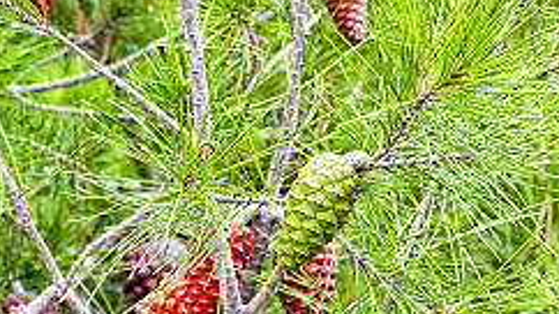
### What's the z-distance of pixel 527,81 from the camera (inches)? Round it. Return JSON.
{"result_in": 44}

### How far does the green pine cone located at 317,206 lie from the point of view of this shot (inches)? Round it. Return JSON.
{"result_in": 41}

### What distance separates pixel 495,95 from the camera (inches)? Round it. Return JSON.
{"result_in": 43}

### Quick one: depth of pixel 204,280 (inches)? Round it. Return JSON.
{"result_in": 45}

